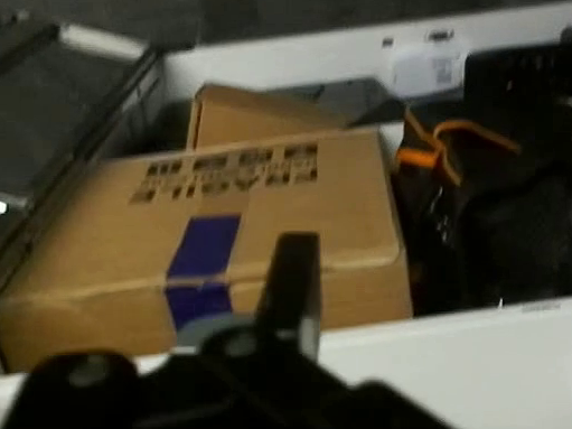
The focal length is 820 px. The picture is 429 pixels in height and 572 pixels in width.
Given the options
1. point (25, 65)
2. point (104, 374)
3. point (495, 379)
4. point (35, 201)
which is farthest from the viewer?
point (25, 65)

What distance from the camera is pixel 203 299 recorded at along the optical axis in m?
0.658

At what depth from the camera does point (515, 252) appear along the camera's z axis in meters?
0.690

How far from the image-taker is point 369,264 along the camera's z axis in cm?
63.1

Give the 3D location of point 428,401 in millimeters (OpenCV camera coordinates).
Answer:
(99, 130, 562)

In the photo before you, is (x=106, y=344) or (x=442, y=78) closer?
(x=106, y=344)

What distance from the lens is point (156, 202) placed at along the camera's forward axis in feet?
2.650

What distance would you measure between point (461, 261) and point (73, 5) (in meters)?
1.073

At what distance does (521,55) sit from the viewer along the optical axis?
1.097m

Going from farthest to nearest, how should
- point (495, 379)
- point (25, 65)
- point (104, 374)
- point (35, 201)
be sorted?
point (25, 65) → point (35, 201) → point (495, 379) → point (104, 374)

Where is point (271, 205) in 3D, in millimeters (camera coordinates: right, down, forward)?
(-12, -8, 760)

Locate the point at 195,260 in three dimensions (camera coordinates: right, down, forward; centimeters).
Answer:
(-7.2, 3.8, 68.9)

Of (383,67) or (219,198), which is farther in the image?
(383,67)

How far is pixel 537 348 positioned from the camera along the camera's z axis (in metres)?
0.545

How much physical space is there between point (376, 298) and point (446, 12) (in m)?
0.957

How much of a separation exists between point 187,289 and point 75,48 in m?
0.751

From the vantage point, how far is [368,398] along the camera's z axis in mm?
94

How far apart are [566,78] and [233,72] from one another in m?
0.564

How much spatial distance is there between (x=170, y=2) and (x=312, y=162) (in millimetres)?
772

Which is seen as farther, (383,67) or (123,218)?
(383,67)

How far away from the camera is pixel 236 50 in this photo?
4.537ft

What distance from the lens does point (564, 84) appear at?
108.7cm

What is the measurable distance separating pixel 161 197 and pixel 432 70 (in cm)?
64.4
